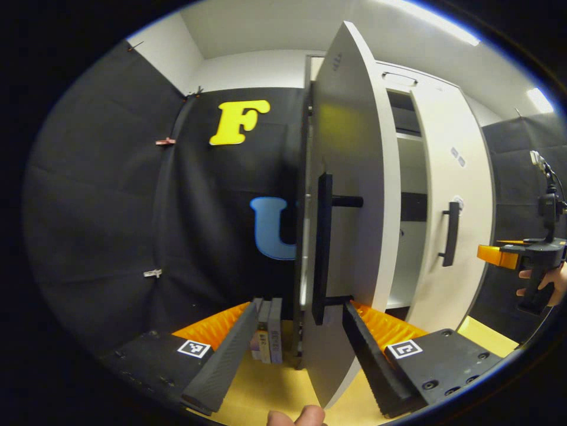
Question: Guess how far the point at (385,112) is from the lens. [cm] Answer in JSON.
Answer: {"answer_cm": 12.4}

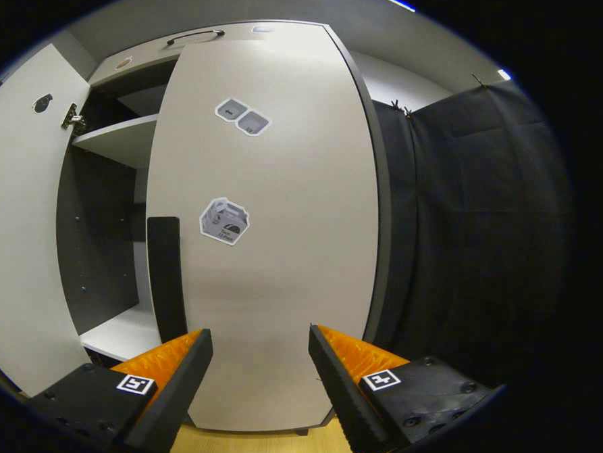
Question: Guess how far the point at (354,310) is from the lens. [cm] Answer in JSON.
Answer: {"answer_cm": 21.7}

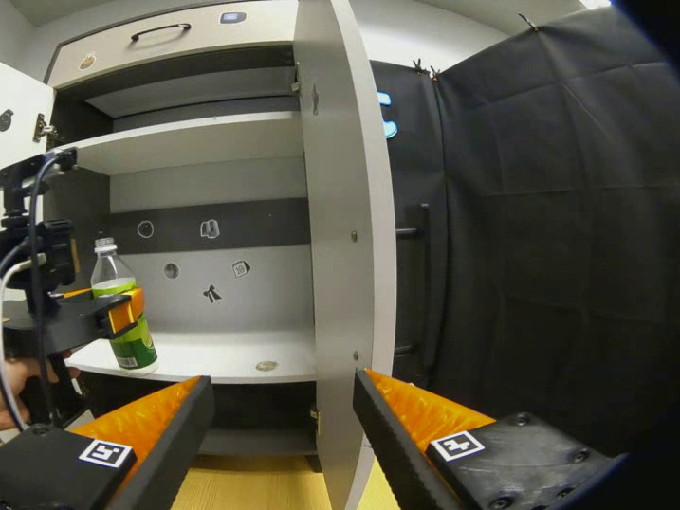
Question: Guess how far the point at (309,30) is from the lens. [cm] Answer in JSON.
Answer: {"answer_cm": 25.4}

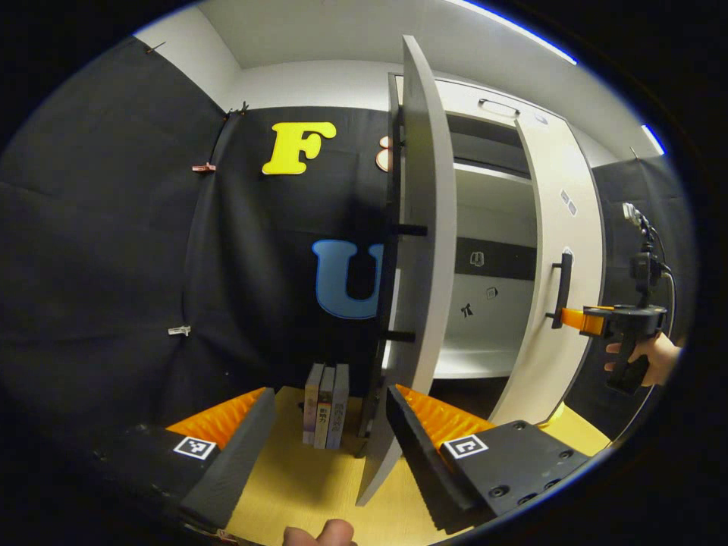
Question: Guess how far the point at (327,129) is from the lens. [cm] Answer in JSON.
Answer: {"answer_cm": 90.1}

